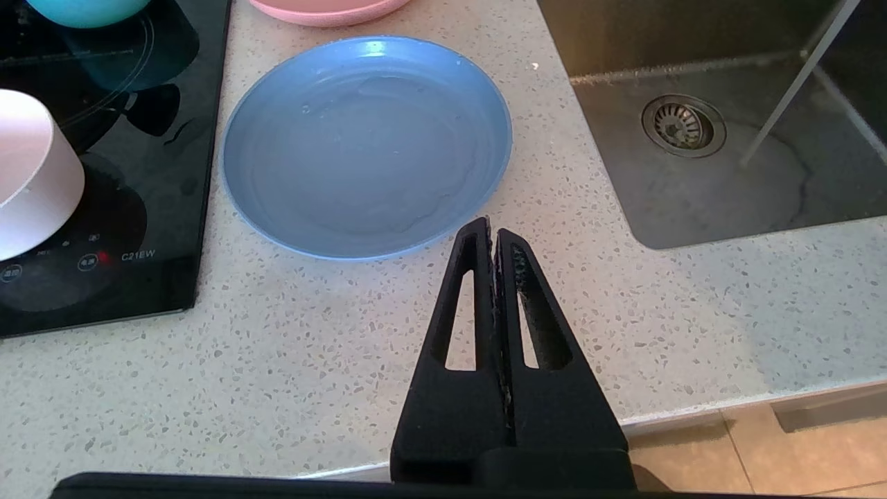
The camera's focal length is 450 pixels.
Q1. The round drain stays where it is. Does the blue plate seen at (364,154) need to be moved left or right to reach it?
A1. right

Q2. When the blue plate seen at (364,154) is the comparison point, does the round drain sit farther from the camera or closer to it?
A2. farther

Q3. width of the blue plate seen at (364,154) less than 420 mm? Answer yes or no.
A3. yes

